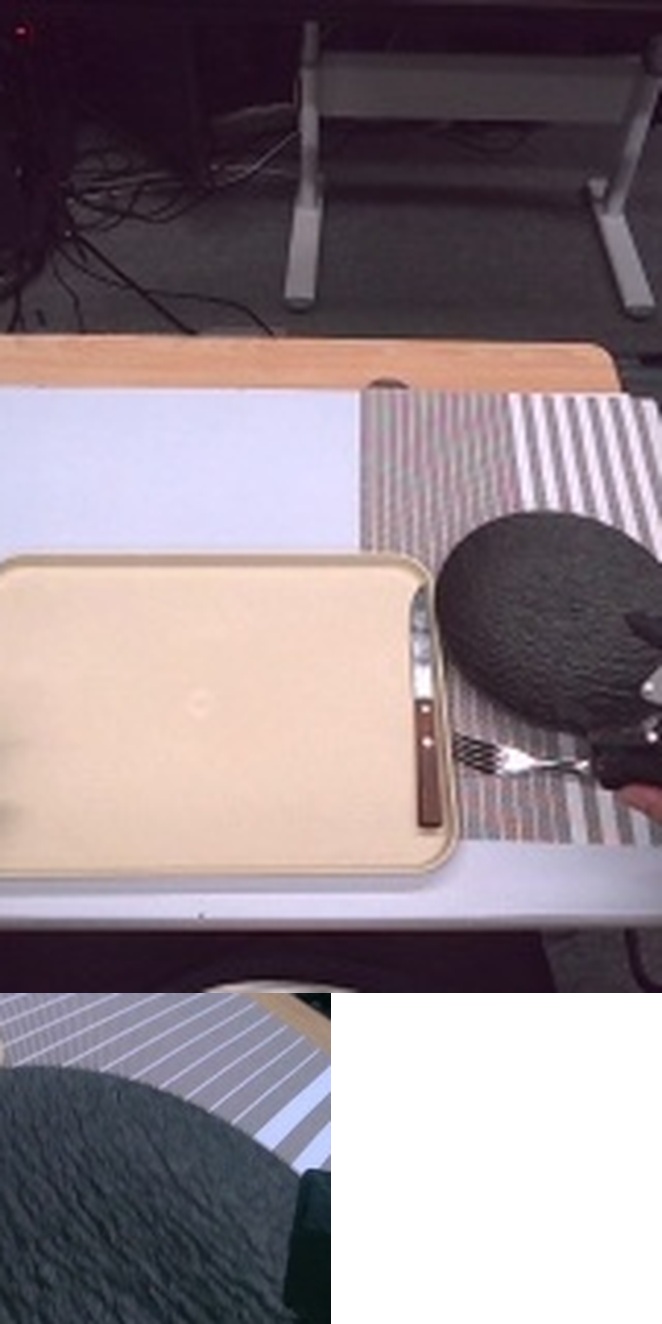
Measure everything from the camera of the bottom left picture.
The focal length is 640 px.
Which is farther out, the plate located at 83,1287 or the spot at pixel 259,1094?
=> The spot at pixel 259,1094.
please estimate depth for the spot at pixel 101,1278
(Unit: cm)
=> Approx. 22.4 cm.
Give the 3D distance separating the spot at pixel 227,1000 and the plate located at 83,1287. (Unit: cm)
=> Approx. 27.3 cm.
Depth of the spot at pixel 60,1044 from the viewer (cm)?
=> Approx. 32.4 cm.
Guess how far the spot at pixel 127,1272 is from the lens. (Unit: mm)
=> Approx. 232 mm.
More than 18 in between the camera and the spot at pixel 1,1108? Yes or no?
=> No.
